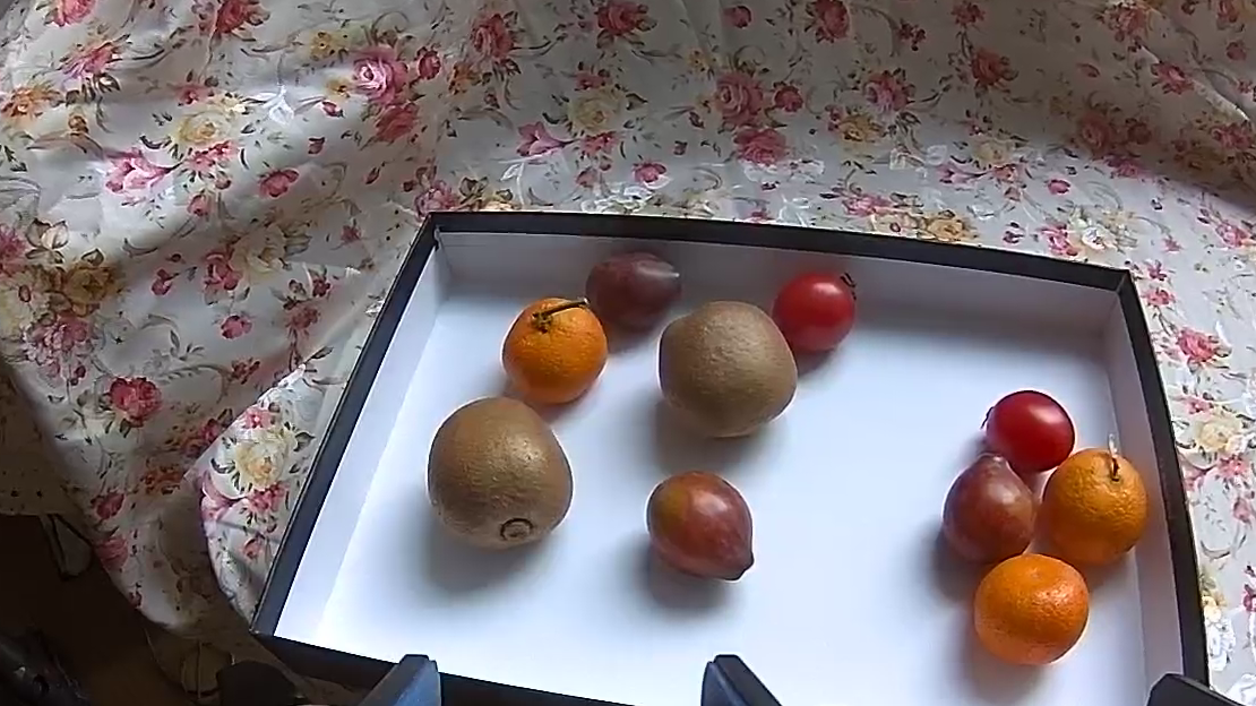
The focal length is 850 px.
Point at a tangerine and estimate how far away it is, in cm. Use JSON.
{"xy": [552, 354], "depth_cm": 33.5}
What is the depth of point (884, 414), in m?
0.327
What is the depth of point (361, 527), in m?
0.334
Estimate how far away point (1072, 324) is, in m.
0.326
